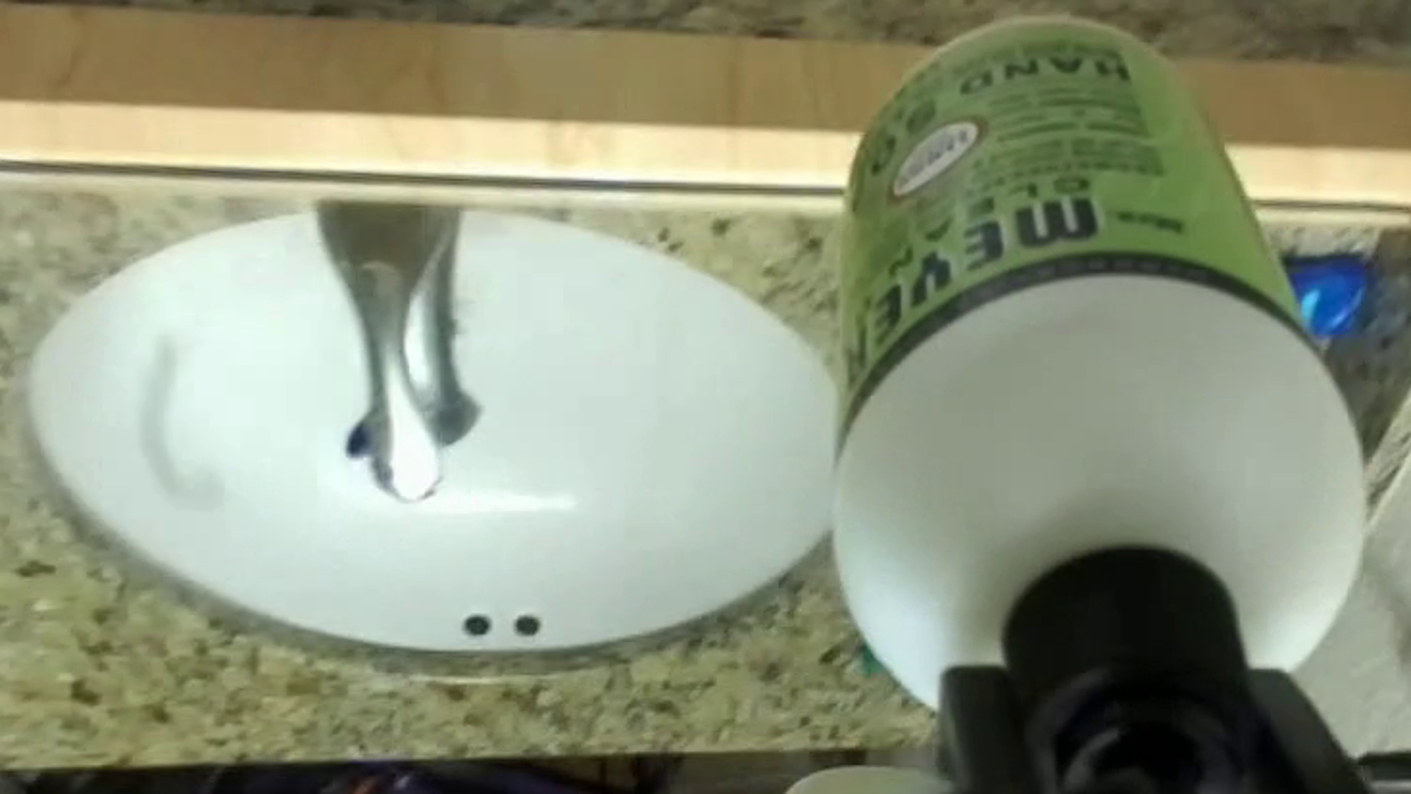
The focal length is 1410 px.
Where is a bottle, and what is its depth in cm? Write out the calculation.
Position in the image: (1096, 406)
Endpoints: (846, 375), (1305, 327)
Span in the image = √((1305 − 846)² + (375 − 327)²) = 462 px
Real span ≈ 5.9 cm
Depth = focal length × real span / span in the image = 1410 × 5.9 / 462 = 18.0 cm
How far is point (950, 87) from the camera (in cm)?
22.3
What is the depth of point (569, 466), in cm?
74.7
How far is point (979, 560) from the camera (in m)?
0.177
